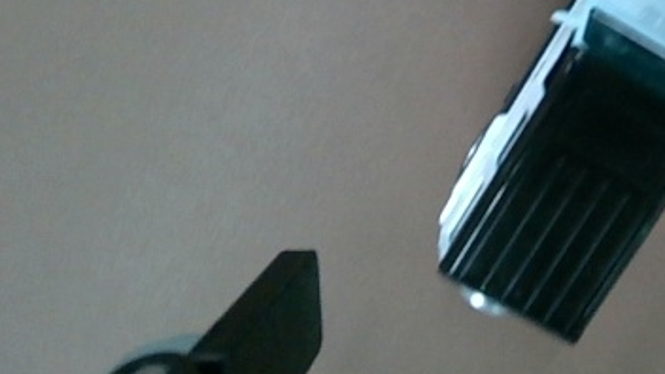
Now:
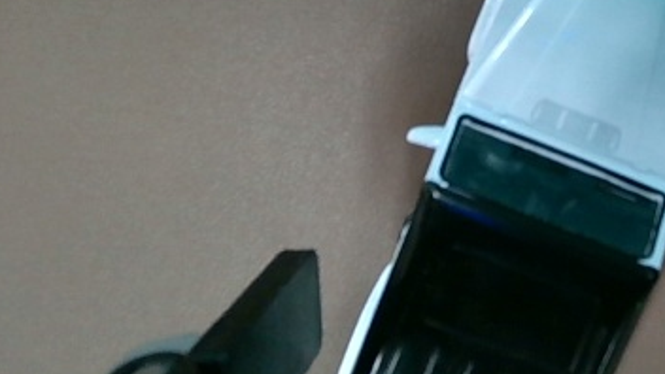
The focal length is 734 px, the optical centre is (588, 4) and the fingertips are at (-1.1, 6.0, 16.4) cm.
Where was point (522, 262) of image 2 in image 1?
[628, 109]
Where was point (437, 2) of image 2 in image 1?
out of view
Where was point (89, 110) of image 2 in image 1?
out of view
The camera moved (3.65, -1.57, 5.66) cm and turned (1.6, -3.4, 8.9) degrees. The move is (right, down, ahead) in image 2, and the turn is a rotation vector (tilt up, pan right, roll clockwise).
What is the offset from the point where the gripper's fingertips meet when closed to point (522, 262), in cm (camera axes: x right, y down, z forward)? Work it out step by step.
In image 1: (628, 109)
Lens distortion: small
Corrected for the turn = (628, 109) rotated by (-1.6, 3.4, -8.9) degrees = (690, 120)
Shift in x = 690 - 522 = 168 px
Pixels from centre = 690 - 588 = 102 px
Depth = (focal length * move right - pixels from centre * move ahead) / shift = (734 * 3.65 - 102 * 5.66) / 168 = (2679.1 - 577.32) / 168 = 2101.78 / 168 = 12.5 cm
Right of the camera = (x - centre x) * depth / focal length = (522 - 588) * 12.5 / 734 = -1.1 cm
Down from the camera = (y - centre y) * depth / focal length = (262 - 4) * 12.5 / 734 = 4.4 cm
Offset = (right, down, depth) - fingertips = (-1.1, 4.4, 12.5) - (-1.1, 6.0, 16.4) = (0.0, -1.6, -3.9) cm
Is that point where the fingertips would close? no
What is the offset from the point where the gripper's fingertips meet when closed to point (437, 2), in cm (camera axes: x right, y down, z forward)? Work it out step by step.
In image 1: out of view, so can't triangulate
Estimated depth: about 17.0 cm
Right of the camera = (x - centre x) * depth / focal length = (437 - 588) * 17.0 / 734 = -3.5 cm
Down from the camera = (y - centre y) * depth / focal length = (2 - 4) * 17.0 / 734 = 0.0 cm
Offset = (right, down, depth) - fingertips = (-3.5, 0.0, 17.0) - (-1.1, 6.0, 16.4) = (-2.4, -6.0, 0.6) cm
Is that point where the fingertips would close? no
